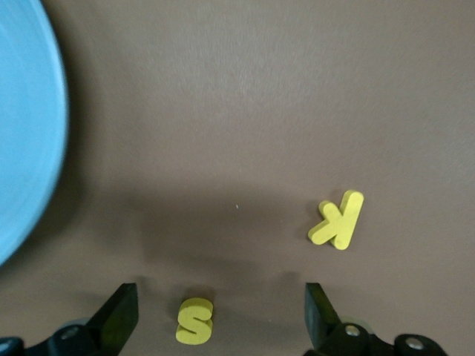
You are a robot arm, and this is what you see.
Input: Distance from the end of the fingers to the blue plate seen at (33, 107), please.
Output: About 13.4 centimetres.
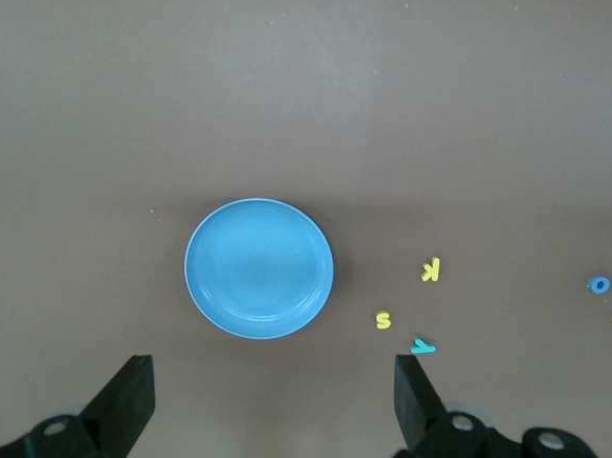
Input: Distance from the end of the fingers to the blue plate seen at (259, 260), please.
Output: About 39.9 centimetres.
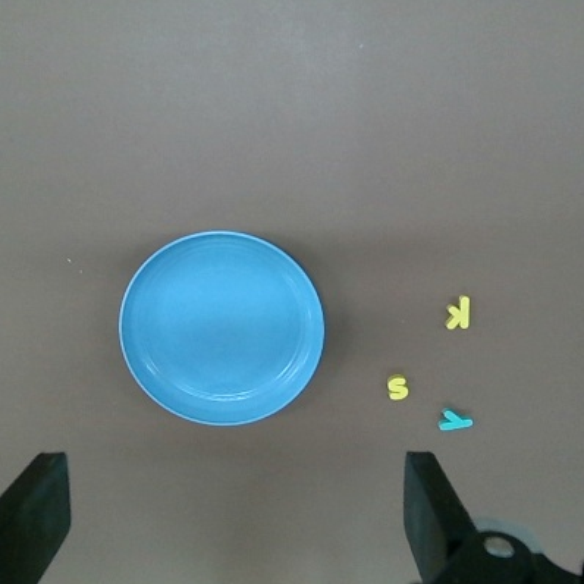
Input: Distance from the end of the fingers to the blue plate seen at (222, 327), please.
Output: About 40.7 centimetres.
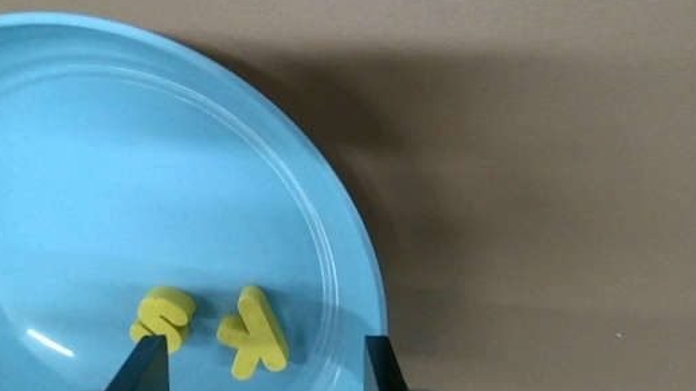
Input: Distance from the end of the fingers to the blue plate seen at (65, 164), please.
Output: About 9.4 centimetres.
